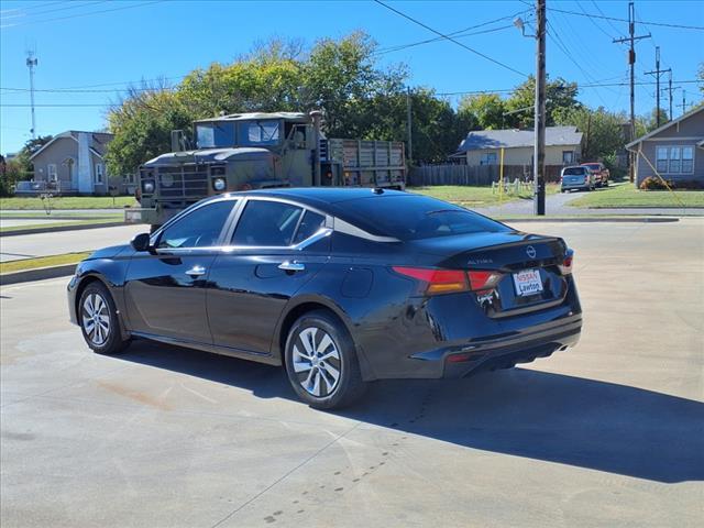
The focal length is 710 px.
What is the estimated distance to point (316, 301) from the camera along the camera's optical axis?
5141 mm

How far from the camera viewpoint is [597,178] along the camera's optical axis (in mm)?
54969

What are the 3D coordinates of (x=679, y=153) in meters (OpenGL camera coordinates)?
(20.76, 7.01, -45.25)

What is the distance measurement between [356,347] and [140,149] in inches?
2100

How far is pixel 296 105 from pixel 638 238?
4859 cm

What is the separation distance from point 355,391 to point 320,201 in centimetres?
152

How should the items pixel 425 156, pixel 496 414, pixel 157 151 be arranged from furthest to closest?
pixel 425 156 → pixel 157 151 → pixel 496 414

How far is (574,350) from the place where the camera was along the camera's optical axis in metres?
6.77

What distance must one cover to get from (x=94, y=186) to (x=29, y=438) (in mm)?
66643

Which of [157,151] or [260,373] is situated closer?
[260,373]

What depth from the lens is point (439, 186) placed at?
60375 mm

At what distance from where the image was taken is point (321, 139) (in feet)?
53.2

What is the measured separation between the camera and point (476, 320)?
4.70 metres

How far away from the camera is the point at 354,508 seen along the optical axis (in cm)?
374

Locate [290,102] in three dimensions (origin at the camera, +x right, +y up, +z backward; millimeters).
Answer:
(-5286, 13953, -61750)

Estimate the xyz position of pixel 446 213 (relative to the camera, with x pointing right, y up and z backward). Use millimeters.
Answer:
(770, 410, -5840)

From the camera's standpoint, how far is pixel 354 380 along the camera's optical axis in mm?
5051

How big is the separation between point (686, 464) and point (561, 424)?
0.89m

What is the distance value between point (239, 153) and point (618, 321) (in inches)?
364

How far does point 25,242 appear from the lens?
20359 millimetres

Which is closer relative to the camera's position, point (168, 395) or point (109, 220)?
point (168, 395)

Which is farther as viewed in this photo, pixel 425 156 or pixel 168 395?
pixel 425 156

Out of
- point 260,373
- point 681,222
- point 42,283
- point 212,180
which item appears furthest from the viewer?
point 681,222
